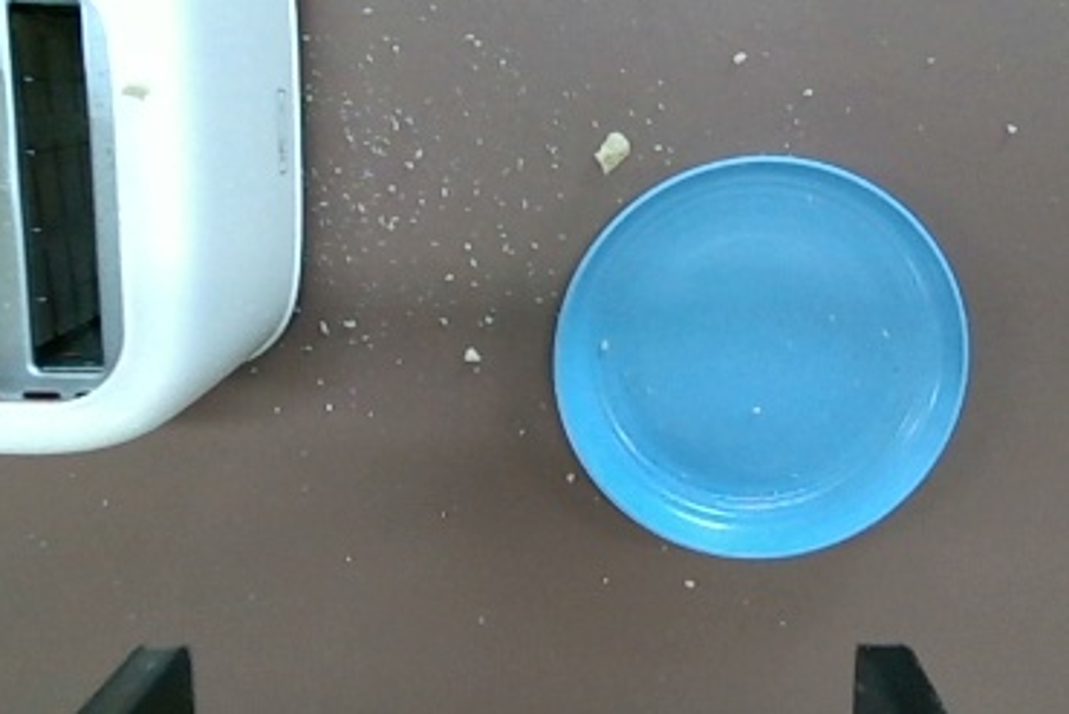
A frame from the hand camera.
Query: Which way should the blue plate near (758,371) slide to get closer to the centre of the photo, right or left?
Result: left
Query: Between the blue plate near (758,371) and the image centre, which has the smaller pixel x-coordinate, the centre or the object?
Result: the centre
